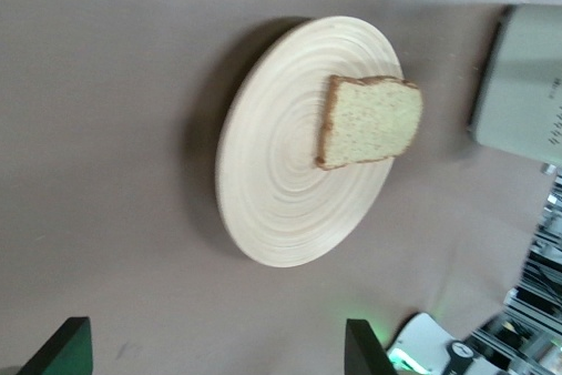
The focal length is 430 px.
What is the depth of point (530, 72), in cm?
69.2
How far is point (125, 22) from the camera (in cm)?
35.2
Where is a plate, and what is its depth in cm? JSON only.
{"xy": [287, 210], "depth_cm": 52.6}
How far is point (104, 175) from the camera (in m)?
0.388
